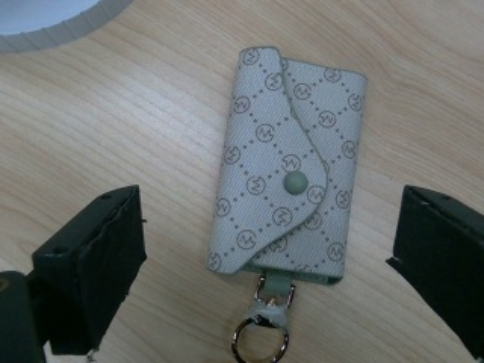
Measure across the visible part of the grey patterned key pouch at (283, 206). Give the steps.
True span ≈ 12.8 cm
Endpoints: (266, 326), (305, 63)
Apparent span = √((305 - 266)² + (326 - 63)²) = 266 px
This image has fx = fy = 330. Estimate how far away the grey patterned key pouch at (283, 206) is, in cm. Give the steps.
Distance from the camera = focal length · true span / apparent span = 330 · 12.8 / 266 = 15.9 cm
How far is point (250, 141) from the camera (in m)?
0.148
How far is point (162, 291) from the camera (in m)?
0.162
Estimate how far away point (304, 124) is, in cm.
15.3
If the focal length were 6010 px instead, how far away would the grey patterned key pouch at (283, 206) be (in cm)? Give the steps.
Distance from the camera = focal length · true span / apparent span = 6010 · 12.8 / 266 = 289.2 cm
